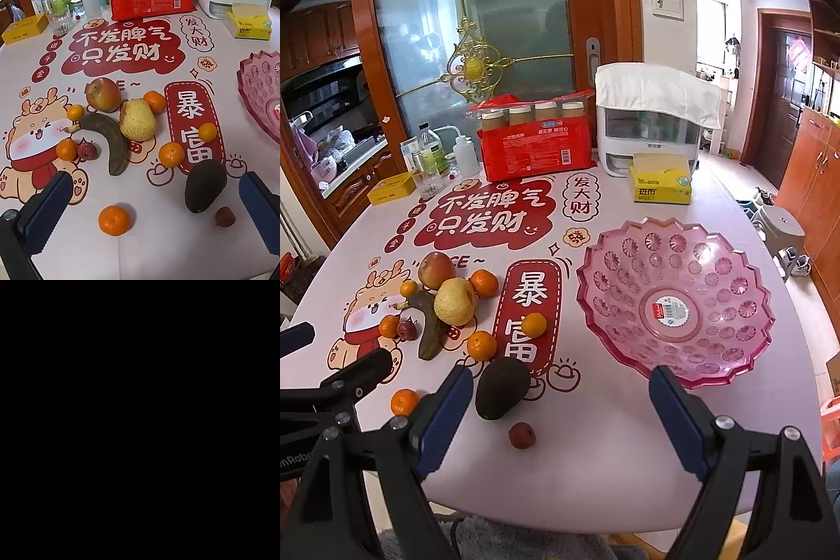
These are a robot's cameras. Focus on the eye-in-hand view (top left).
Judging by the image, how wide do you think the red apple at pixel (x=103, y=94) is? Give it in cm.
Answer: roughly 6.8 cm
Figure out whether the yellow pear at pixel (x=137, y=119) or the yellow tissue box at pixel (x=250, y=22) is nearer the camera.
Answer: The yellow pear, I think.
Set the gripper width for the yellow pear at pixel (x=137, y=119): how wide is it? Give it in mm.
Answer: The yellow pear at pixel (x=137, y=119): about 59 mm.
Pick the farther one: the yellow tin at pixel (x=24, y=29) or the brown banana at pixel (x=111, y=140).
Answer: The yellow tin sits farther back.
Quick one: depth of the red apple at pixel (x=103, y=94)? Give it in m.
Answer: Close to 0.351 m.
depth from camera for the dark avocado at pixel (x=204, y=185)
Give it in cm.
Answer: 25.5 cm.
